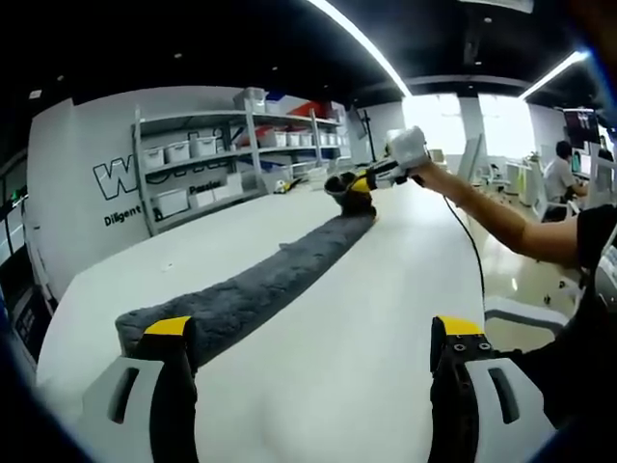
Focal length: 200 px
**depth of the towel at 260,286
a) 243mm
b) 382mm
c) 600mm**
a

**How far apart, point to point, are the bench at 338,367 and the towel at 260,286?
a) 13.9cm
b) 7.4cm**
a

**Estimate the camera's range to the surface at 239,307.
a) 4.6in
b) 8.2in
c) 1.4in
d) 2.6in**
b

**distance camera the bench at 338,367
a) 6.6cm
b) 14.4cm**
b

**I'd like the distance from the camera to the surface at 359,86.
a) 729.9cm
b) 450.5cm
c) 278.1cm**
b

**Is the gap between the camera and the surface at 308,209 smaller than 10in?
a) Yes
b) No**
b

